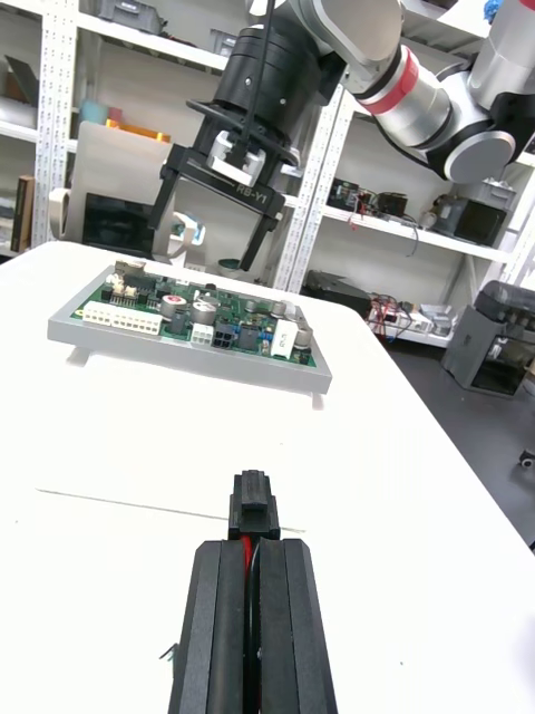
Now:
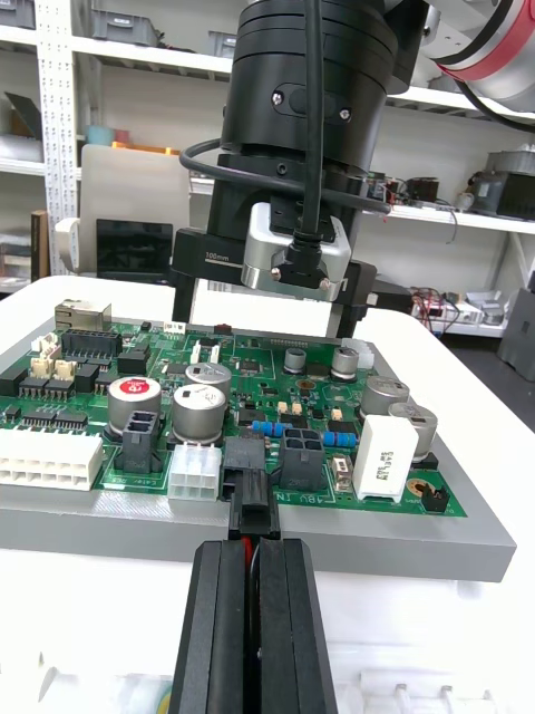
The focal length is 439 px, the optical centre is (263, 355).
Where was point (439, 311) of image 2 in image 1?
[394, 318]
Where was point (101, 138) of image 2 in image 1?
[96, 114]
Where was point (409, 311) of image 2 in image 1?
[366, 314]
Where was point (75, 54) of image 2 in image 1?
[79, 29]
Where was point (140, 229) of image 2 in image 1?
[123, 206]
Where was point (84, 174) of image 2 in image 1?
[79, 148]
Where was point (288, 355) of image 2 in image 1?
[247, 303]
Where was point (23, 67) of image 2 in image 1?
[25, 32]
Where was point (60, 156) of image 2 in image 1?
[54, 126]
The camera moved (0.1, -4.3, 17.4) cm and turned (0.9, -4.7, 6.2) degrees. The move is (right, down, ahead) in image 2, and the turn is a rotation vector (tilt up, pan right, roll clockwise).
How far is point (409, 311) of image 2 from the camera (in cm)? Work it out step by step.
Match in image 1: (366, 314)
Lens distortion: small
Without the rotation = (366, 314) rotated by (-0.9, 4.7, -6.2) degrees = (400, 307)
Shift in x = 400 − 409 = -9 px, too small to triangulate
Depth by eye ≈ 263.6 cm
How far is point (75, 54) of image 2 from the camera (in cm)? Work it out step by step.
Match in image 1: (79, 29)
Lens distortion: too large to triangulate
Depth by eye ≈ 203.5 cm
